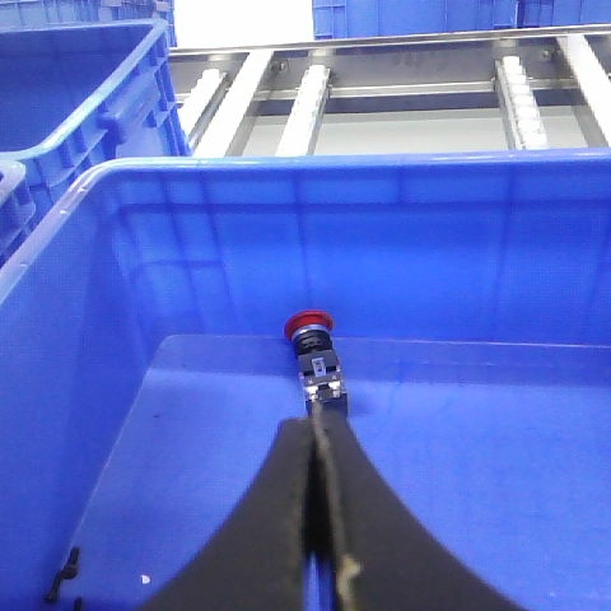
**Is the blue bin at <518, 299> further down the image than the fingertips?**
Nope.

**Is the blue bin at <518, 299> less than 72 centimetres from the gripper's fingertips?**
Yep.

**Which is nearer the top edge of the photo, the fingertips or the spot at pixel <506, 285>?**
The spot at pixel <506, 285>.

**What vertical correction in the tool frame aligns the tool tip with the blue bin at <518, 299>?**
9.6 centimetres down.

